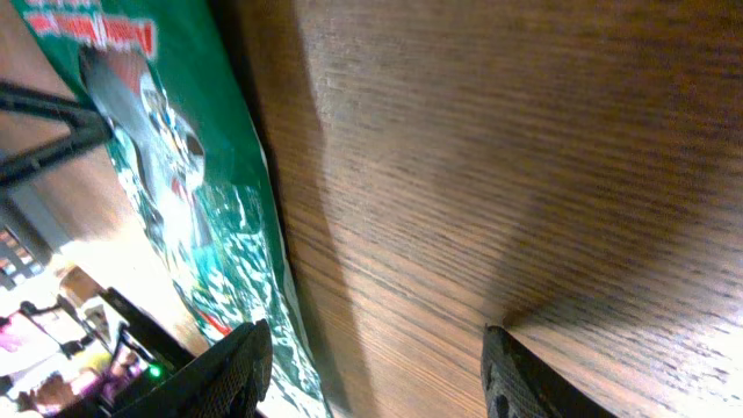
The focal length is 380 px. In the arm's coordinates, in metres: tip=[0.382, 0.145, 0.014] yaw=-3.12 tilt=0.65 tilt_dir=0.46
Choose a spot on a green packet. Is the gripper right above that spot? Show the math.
Green packet: at (166, 70)
Where the gripper would land: (411, 289)
Error right in the picture ~ -0.075 m
Error up in the picture ~ 0.052 m
Picture right, in the arm's axes = (cos(yaw), sin(yaw)) = (cos(-3.12), sin(-3.12)) = (-1.000, -0.022)
Picture up, in the arm's axes = (-sin(yaw), cos(yaw)) = (0.022, -1.000)
Move = error right * picture right + error up * picture up = -0.075 * (-1.000, -0.022) + 0.052 * (0.022, -1.000) = (0.076, -0.050) m
New position = tip + move = (0.382, 0.145) + (0.076, -0.050) = (0.458, 0.095) m
Distance to move = sqrt(0.076**2 + (-0.050)**2) = 0.091 m
Lined up (within 0.02 m)? 0.091 >= 0.02, so no
